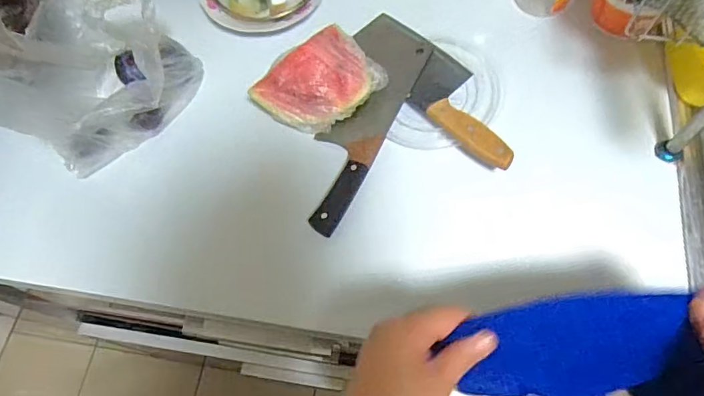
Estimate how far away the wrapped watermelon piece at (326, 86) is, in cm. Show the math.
Opposite edges: (274, 119), (360, 47)
True size ≈ 13.5 cm
Apparent size = √((360 - 274)² + (119 - 47)²) = 112 px
Focal length ≈ 480 px
Depth = focal length × true size / apparent size = 480 × 13.5 / 112 = 57.9 cm
